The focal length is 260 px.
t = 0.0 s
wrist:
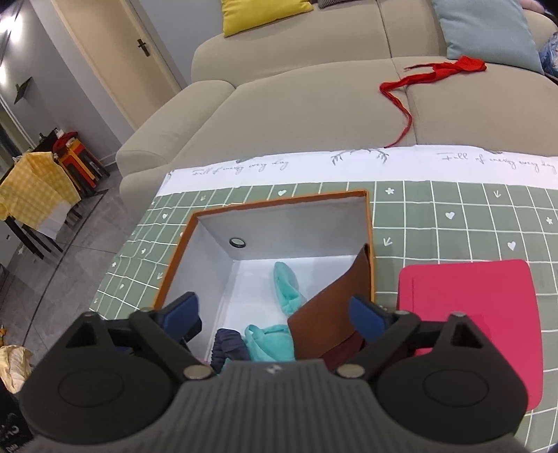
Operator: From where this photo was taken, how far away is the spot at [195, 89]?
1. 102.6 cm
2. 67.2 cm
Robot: 1
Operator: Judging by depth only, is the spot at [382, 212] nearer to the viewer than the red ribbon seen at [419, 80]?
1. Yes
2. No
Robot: 1
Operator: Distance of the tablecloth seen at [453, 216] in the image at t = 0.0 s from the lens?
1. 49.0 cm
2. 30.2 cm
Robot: 2
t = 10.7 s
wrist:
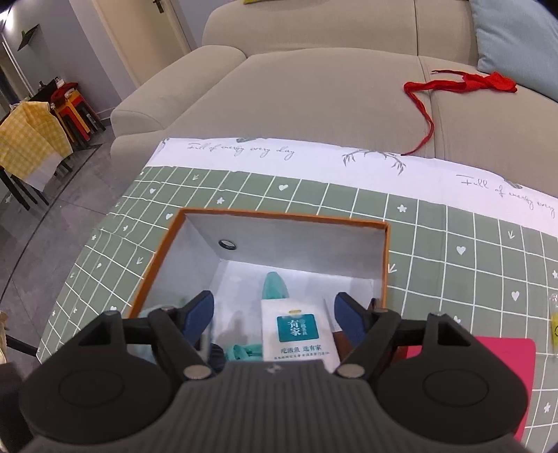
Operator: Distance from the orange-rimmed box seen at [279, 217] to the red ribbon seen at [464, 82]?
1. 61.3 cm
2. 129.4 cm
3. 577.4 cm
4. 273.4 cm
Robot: 1
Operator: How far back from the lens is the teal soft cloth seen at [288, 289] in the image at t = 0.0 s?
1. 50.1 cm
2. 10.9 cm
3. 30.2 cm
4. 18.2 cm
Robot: 3
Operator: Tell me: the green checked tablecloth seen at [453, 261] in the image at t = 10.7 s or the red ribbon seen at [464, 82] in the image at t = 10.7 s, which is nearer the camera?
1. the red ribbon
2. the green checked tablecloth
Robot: 2
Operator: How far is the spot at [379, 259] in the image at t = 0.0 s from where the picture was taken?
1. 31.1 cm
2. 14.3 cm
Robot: 1
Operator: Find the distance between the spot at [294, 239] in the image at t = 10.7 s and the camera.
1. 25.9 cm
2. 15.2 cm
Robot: 1
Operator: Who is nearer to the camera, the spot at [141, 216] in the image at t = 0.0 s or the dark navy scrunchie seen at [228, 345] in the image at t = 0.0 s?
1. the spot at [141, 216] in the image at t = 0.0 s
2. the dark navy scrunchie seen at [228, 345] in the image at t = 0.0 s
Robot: 2
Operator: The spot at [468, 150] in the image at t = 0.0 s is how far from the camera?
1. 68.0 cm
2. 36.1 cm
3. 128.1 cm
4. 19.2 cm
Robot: 2
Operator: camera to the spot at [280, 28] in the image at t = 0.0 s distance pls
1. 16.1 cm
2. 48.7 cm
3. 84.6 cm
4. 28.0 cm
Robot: 3
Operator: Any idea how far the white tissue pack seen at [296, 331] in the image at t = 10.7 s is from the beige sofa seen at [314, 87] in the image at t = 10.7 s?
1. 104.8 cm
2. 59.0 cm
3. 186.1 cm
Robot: 2
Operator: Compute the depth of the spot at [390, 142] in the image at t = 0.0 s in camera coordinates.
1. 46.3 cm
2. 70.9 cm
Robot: 1
